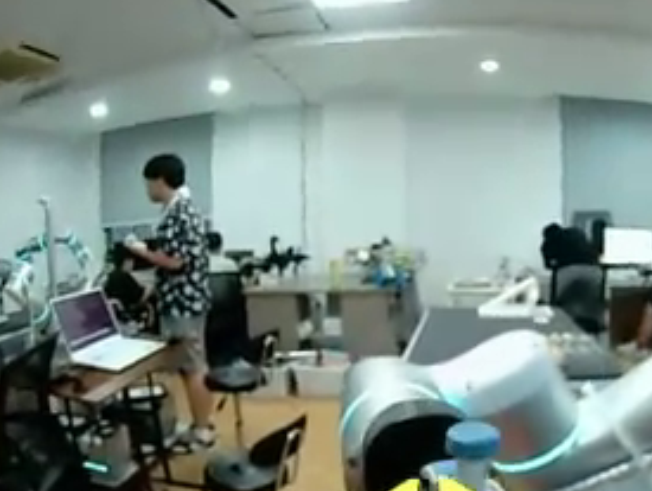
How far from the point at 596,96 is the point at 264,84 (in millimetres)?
3212

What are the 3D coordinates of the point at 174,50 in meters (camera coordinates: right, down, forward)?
(-1.230, -1.513, 3.617)

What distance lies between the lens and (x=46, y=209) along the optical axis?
8.247ft

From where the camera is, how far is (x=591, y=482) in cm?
35.6

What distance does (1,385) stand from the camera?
1.074m

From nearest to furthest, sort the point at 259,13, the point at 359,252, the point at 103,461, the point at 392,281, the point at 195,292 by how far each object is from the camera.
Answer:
the point at 103,461 < the point at 195,292 < the point at 259,13 < the point at 392,281 < the point at 359,252

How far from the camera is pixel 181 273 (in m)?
2.603

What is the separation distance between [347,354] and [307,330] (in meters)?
0.377

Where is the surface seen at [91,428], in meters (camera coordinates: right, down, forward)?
(-1.179, 0.834, 2.149)

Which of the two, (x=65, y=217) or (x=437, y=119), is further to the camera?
(x=65, y=217)

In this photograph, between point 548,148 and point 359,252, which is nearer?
point 359,252

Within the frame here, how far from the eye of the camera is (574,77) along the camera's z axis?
3922mm

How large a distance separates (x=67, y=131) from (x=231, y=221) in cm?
240.9

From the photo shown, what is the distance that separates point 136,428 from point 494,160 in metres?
3.971

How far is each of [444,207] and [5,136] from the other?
4659 millimetres

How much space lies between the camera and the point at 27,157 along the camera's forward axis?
4783mm

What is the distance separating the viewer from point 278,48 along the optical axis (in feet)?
11.526

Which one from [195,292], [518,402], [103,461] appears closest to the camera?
[518,402]

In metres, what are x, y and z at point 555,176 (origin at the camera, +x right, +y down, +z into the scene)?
(2.249, -0.723, 4.602)

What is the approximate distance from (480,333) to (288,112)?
3858mm

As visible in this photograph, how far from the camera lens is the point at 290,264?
4399 millimetres

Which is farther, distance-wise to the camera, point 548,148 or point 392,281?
point 548,148

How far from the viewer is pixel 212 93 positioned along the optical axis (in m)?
4.627
